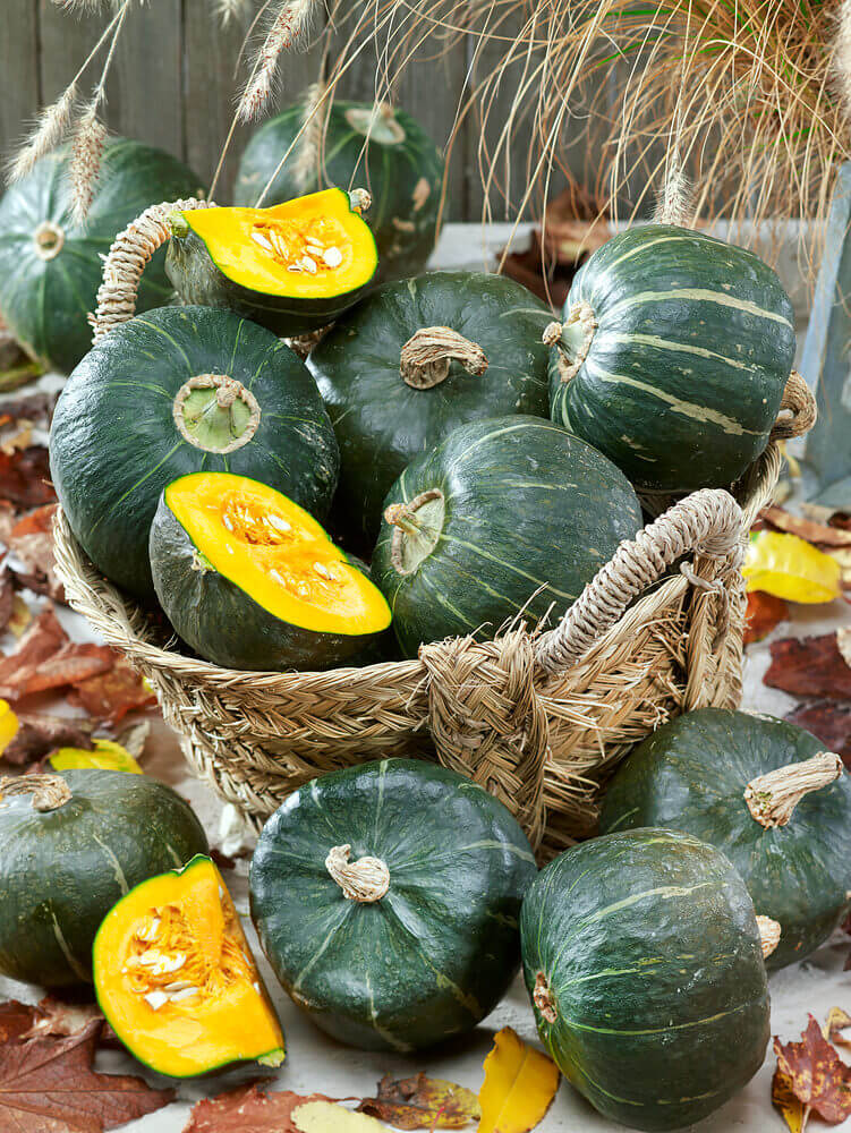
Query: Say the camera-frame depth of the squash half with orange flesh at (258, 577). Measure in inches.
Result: 39.6 in
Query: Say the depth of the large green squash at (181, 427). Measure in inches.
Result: 44.7 in
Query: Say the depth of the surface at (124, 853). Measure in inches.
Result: 41.4 in
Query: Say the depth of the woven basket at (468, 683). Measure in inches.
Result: 40.0 in
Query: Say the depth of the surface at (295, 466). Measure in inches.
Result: 45.2 in
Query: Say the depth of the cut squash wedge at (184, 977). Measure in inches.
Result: 39.4 in
